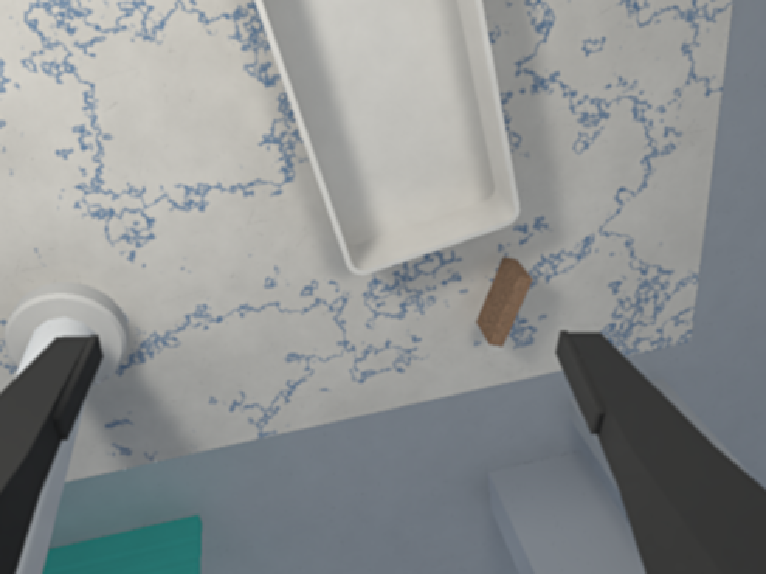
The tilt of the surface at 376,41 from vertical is 90 degrees.
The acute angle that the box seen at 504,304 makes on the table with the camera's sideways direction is 73 degrees.
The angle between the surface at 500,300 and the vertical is 1 degree.
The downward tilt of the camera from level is 58 degrees.
